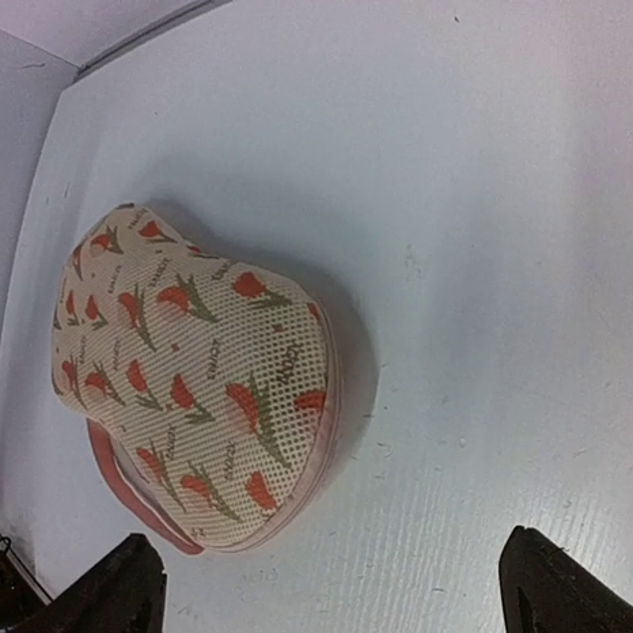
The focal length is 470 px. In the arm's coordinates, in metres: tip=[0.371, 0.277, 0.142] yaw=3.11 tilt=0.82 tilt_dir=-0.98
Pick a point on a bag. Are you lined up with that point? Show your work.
Bag: at (194, 356)
Going straight down, the gripper lands at: (489, 473)
Gap right in the picture ≈ -0.145 m
Gap up in the picture ≈ 0.063 m
Picture right, in the arm's axes = (cos(yaw), sin(yaw)) = (cos(3.11), sin(3.11)) = (-1.000, 0.032)
Picture up, in the arm's axes = (-sin(yaw), cos(yaw)) = (-0.032, -1.000)
Move = gap right · picture right + gap up · picture up = -0.145 · (-1.000, 0.032) + 0.063 · (-0.032, -1.000) = (0.143, -0.068) m
Target = tip + move = (0.371, 0.277) + (0.143, -0.068) = (0.514, 0.209) m
Length of the move = √(0.143² + (-0.068)²) = 0.158 m
Lined up (within 0.02 m)? 0.158 ≥ 0.02, so no
